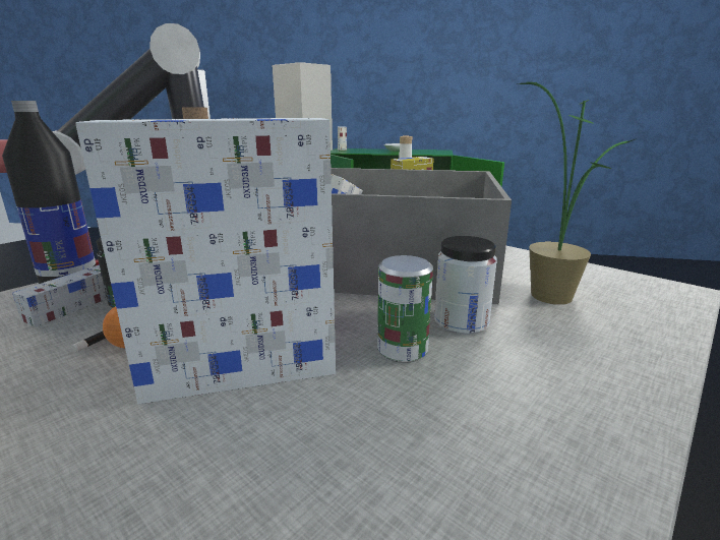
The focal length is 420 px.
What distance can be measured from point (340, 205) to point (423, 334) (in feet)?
0.853

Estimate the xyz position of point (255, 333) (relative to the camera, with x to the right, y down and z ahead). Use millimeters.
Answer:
(-114, 69, 465)

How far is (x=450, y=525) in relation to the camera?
12.97 inches

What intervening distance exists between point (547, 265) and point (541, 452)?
34.2 cm

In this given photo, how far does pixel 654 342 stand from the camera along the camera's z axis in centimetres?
58.0

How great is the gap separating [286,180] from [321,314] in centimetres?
15.4

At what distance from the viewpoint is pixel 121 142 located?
36.8cm

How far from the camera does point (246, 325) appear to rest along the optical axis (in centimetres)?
45.9

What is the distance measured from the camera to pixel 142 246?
40.3cm

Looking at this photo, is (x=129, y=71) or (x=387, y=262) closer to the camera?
(x=387, y=262)

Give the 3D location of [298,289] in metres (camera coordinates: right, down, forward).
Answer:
(-0.066, 0.021, 0.460)

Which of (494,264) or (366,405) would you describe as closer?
(366,405)

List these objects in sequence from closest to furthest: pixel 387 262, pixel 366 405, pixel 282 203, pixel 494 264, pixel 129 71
pixel 282 203 < pixel 366 405 < pixel 387 262 < pixel 494 264 < pixel 129 71

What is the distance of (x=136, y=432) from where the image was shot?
420 millimetres

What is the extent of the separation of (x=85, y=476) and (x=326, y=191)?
0.336 m

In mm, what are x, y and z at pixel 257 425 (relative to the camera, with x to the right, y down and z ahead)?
(-103, 157, 430)

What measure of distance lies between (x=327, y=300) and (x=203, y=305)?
0.130 meters

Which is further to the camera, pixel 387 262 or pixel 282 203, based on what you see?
pixel 387 262

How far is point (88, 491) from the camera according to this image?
0.357 meters

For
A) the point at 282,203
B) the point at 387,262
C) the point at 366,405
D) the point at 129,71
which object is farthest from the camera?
the point at 129,71

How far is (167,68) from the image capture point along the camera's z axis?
0.776 metres

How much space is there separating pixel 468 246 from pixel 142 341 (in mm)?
406

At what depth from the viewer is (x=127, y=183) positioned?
381mm
